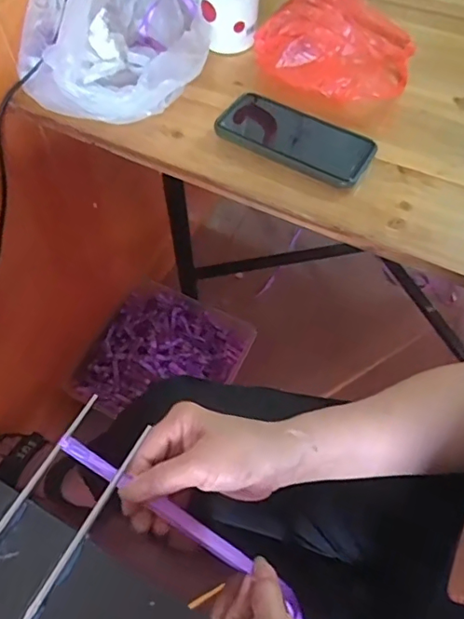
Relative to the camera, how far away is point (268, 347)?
1362 mm

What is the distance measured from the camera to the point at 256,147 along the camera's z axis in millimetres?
527

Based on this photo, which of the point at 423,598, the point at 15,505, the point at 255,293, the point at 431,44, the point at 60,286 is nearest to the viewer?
the point at 15,505

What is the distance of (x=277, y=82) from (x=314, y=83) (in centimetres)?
4.2

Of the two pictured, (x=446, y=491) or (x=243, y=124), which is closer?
(x=446, y=491)

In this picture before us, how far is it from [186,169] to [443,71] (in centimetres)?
35.7

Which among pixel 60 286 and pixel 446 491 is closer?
pixel 446 491

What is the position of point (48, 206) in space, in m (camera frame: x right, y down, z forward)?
(-0.299, -0.169, 0.833)

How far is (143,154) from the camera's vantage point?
547mm

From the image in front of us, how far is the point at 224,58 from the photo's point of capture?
0.626m

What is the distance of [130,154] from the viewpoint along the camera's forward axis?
0.556 meters

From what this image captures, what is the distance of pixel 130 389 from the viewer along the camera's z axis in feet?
3.417

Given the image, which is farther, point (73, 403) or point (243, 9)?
point (73, 403)

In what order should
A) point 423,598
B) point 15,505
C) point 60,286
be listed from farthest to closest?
point 60,286 > point 423,598 > point 15,505

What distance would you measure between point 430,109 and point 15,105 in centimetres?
48.0

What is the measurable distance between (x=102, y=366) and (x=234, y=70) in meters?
0.674

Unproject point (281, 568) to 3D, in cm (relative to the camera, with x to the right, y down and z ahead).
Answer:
(4.5, 23.3, 49.5)

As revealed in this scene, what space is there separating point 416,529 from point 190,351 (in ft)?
2.122

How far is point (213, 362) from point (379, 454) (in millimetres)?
680

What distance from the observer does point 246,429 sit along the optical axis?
391 mm

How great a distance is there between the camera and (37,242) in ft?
2.856

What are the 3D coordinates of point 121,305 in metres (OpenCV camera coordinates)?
(-0.232, -0.010, 1.093)

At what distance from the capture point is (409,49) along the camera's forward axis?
63.2 centimetres
